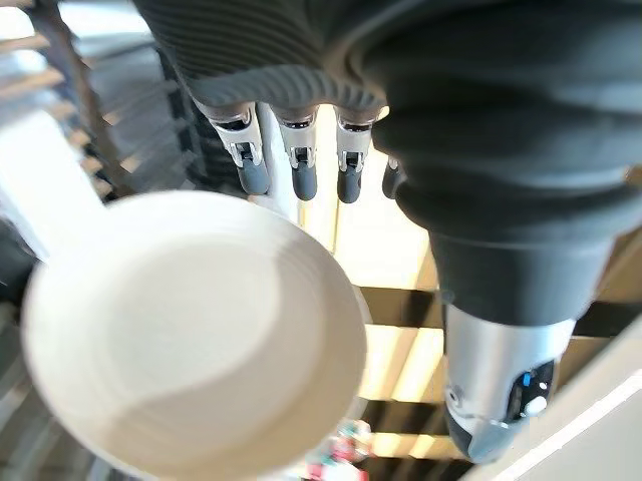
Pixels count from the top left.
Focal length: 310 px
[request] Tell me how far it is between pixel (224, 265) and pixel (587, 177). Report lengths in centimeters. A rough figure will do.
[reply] About 24 centimeters.
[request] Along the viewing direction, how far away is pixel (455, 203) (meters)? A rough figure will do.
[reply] About 0.06 meters.
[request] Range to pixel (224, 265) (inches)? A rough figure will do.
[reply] About 10 inches.
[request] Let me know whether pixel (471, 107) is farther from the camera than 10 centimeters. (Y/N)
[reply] N.
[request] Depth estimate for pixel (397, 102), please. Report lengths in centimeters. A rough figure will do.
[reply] About 6 centimeters.
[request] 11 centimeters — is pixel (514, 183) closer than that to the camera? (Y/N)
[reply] Y.
